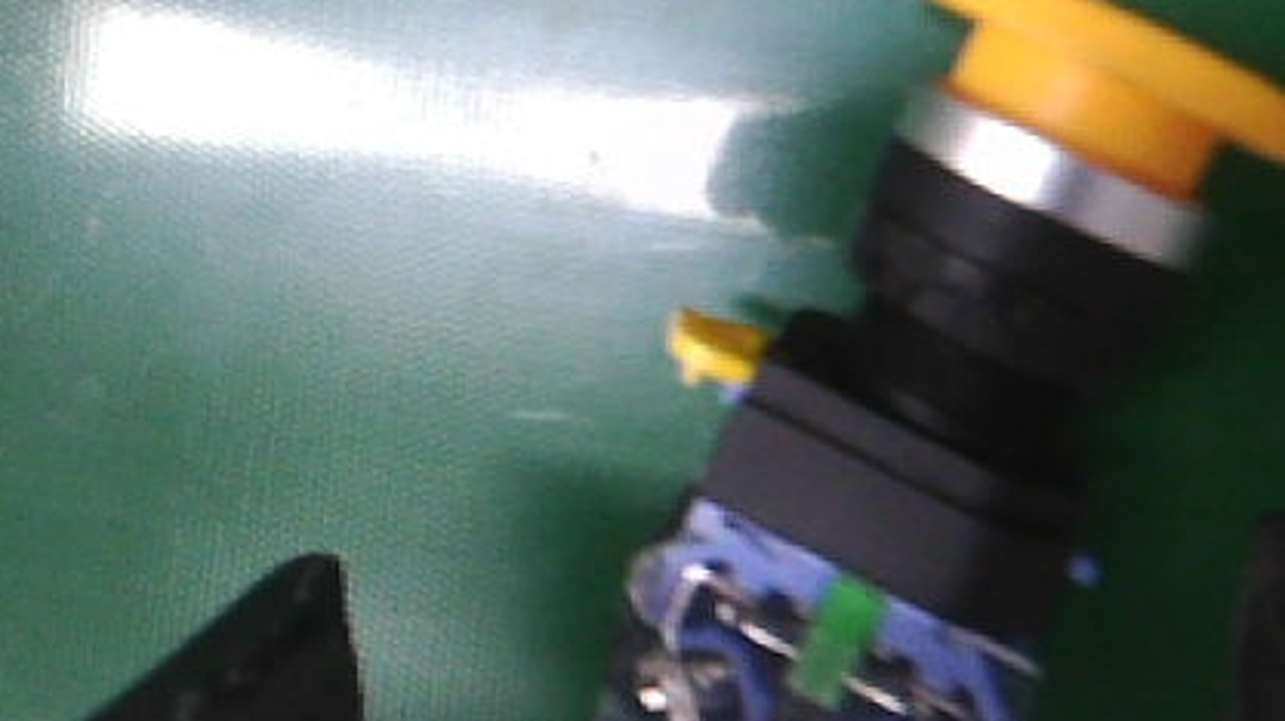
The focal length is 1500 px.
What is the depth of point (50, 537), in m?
0.160
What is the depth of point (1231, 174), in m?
0.150
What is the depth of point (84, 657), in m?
0.161
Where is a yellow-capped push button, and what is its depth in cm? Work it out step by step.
Position in the image: (1055, 60)
Opposite edges: (1072, 148), (1138, 12)
Span in the image = sqrt((1138 - 1072)^2 + (148 - 12)^2) = 151 px
Actual span: about 1.2 cm
Depth = focal length * actual span / span in the image = 1500 * 1.2 / 151 = 11.9 cm
